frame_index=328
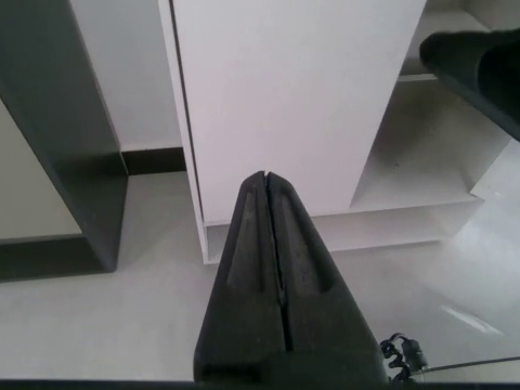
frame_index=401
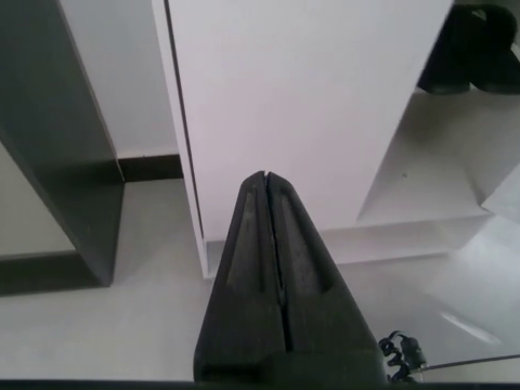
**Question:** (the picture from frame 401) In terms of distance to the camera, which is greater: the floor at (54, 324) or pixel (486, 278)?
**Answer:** pixel (486, 278)

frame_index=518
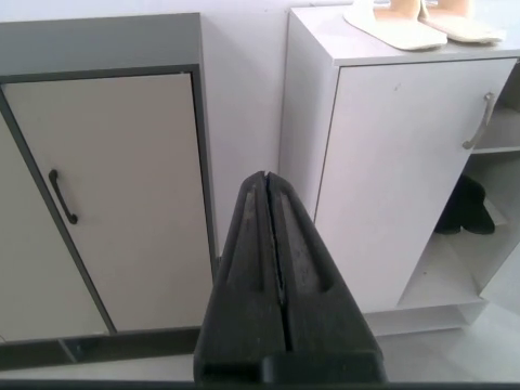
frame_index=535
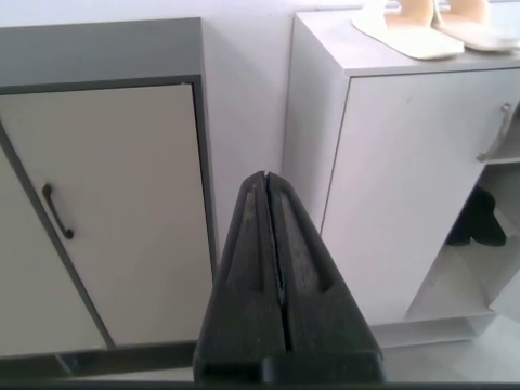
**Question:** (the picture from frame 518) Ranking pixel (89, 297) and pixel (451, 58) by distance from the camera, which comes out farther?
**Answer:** pixel (89, 297)

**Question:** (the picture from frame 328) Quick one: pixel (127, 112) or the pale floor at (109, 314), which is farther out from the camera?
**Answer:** pixel (127, 112)

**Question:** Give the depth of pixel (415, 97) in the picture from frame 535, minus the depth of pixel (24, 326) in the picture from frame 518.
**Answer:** -24.5 centimeters

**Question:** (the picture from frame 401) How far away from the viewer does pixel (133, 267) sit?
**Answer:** 69.8 centimeters

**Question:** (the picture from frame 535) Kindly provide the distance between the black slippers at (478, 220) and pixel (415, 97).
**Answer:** 46.7 centimeters

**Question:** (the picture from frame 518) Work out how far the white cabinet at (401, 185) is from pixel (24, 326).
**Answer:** 86.7 centimeters

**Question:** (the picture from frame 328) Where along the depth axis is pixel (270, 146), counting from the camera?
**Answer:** 49.8 centimeters

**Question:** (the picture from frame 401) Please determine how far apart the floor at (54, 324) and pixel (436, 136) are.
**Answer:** 82.0 centimeters

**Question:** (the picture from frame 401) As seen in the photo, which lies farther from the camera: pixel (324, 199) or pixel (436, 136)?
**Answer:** pixel (436, 136)

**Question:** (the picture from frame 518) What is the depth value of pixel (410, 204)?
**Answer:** 69.9 centimeters

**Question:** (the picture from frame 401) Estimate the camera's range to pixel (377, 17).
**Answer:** 33.9 centimeters

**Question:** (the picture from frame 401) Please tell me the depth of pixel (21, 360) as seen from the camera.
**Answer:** 57.9 centimeters

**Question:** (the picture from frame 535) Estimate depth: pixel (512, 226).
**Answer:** 85.4 centimeters

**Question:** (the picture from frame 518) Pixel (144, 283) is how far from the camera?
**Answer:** 73.5 centimeters

